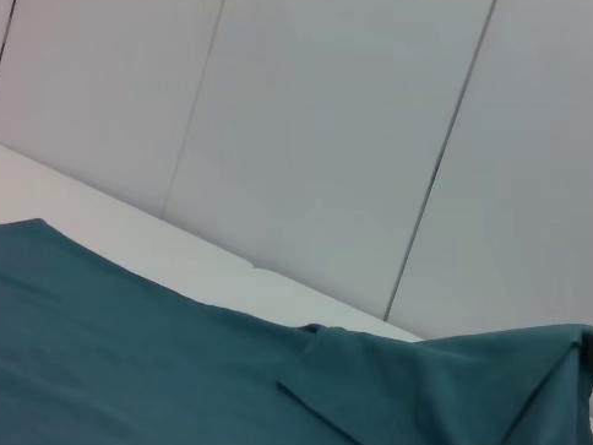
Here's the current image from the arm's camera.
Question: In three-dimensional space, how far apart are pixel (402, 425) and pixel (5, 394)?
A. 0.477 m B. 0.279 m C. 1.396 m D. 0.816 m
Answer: B. 0.279 m

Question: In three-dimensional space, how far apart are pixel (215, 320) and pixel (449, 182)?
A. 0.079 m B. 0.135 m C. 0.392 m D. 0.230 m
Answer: C. 0.392 m

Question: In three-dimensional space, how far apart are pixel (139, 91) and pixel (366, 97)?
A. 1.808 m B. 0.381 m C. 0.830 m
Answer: B. 0.381 m

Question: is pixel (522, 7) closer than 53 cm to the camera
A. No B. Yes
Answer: A. No

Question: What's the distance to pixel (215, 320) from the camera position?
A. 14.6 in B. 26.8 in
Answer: B. 26.8 in

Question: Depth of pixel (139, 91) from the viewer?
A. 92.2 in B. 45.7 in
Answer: B. 45.7 in

